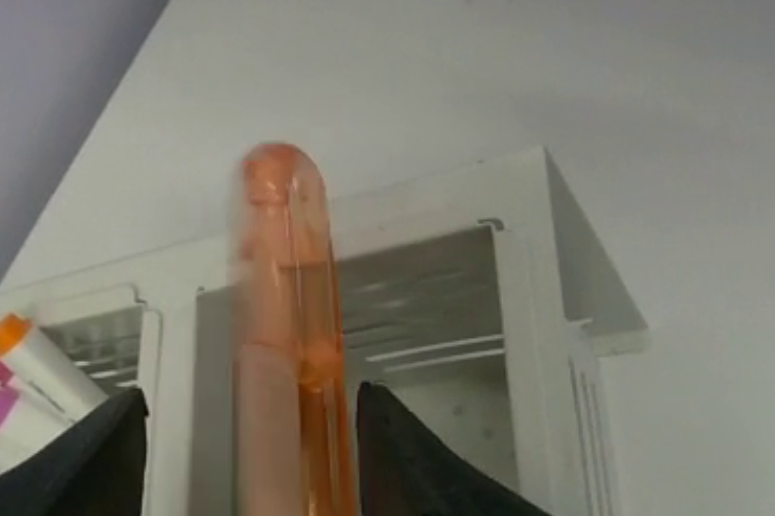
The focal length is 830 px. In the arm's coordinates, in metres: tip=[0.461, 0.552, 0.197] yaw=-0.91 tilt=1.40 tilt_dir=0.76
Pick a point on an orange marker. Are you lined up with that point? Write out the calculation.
Orange marker: pixel (297, 471)
Where the gripper would land if lowered straight down: (277, 423)
Offset right in the picture ≈ 0.001 m
Offset up in the picture ≈ -0.008 m
Picture right, in the arm's axes = (cos(yaw), sin(yaw)) = (cos(-0.91), sin(-0.91)) = (0.614, -0.790)
Picture up, in the arm's axes = (-sin(yaw), cos(yaw)) = (0.790, 0.614)
Move = offset right × picture right + offset up × picture up = 0.001 × (0.614, -0.790) + (-0.008) × (0.790, 0.614) = (-0.006, -0.006) m
Target = tip + move = (0.461, 0.552) + (-0.006, -0.006) = (0.455, 0.546) m
Length of the move = √((-0.006)² + (-0.006)²) = 0.008 m
Lined up (within 0.02 m)? 0.008 < 0.02, so yes
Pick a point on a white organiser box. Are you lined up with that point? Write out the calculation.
White organiser box: pixel (481, 289)
Where the gripper would land if lowered straight down: (277, 423)
Offset right in the picture ≈ 0.032 m
Offset up in the picture ≈ 0.037 m
Picture right, in the arm's axes = (cos(yaw), sin(yaw)) = (cos(-0.91), sin(-0.91)) = (0.614, -0.790)
Picture up, in the arm's axes = (-sin(yaw), cos(yaw)) = (0.790, 0.614)
Move = offset right × picture right + offset up × picture up = 0.032 × (0.614, -0.790) + 0.037 × (0.790, 0.614) = (0.049, -0.003) m
Target = tip + move = (0.461, 0.552) + (0.049, -0.003) = (0.510, 0.549) m
Length of the move = √(0.049² + (-0.003)²) = 0.049 m
Lined up (within 0.02 m)? 0.049 ≥ 0.02, so no
